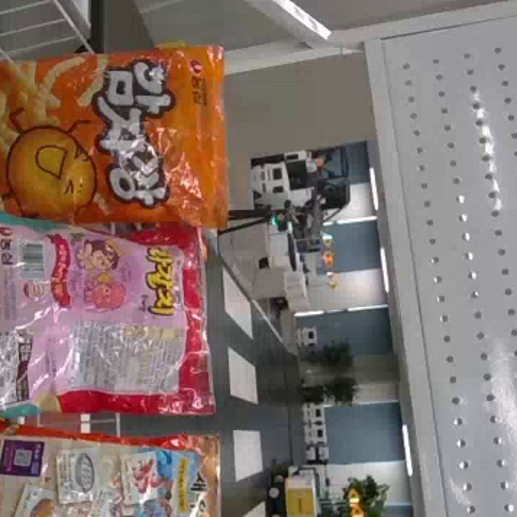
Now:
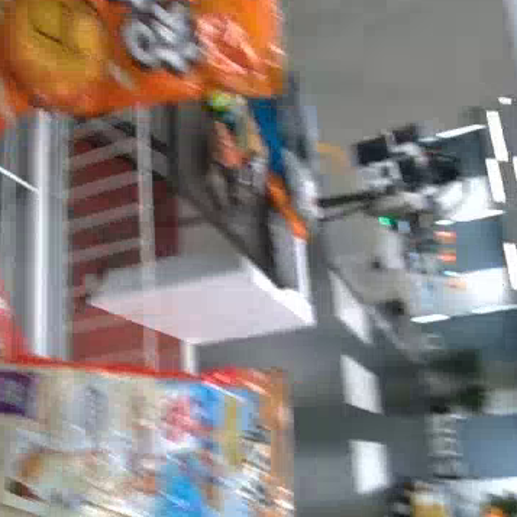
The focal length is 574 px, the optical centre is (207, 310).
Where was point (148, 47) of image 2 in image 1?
[127, 187]
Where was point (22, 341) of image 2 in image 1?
hidden
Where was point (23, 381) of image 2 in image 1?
[32, 449]
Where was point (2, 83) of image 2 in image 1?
[4, 200]
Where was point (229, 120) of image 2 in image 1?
hidden
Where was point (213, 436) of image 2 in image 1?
[170, 488]
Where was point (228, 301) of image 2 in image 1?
hidden
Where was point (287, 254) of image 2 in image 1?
hidden
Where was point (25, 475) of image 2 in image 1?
out of view
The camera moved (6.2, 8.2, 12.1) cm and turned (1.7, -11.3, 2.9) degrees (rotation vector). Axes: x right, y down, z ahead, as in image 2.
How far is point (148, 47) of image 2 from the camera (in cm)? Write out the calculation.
In image 1: (127, 187)
Lens distortion: small
With the camera's turn undone = (127, 187) rotated by (-1.7, 11.3, -2.9) degrees = (235, 207)
Shift in y = 207 − 47 = 160 px
Pixels from centre = 207 − 310 = -103 px
Depth = (focal length × move down − pixels from centre × move ahead) ÷ shift = (574 × 8.2 − (-103) × 12.1) ÷ 160 = (4706.8 − (-1246.3)) ÷ 160 = 5953.1 ÷ 160 = 37.2 cm
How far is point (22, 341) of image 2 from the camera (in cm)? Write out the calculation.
In image 1: hidden, so can't triangulate
Estimated depth ≈ 41.8 cm
